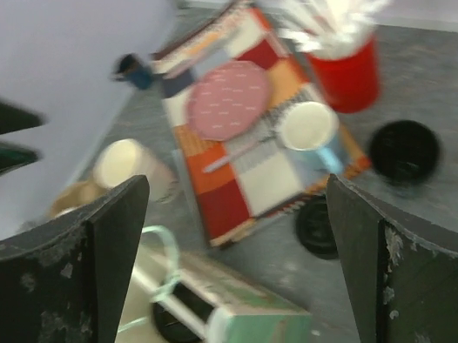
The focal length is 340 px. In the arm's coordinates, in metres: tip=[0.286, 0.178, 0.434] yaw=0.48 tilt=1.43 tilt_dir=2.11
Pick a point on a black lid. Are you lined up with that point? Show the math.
Black lid: pixel (404, 149)
Going straight down, the gripper lands at: (358, 293)
Offset right in the picture ≈ 0.105 m
Offset up in the picture ≈ 0.178 m
Picture right, in the arm's axes = (cos(yaw), sin(yaw)) = (cos(0.48), sin(0.48)) = (0.887, 0.462)
Picture up, in the arm's axes = (-sin(yaw), cos(yaw)) = (-0.462, 0.887)
Move = offset right × picture right + offset up × picture up = 0.105 × (0.887, 0.462) + 0.178 × (-0.462, 0.887) = (0.011, 0.206) m
Target = tip + move = (0.286, 0.178) + (0.011, 0.206) = (0.297, 0.384) m
Length of the move = √(0.011² + 0.206²) = 0.206 m
Lined up (within 0.02 m)? 0.206 ≥ 0.02, so no
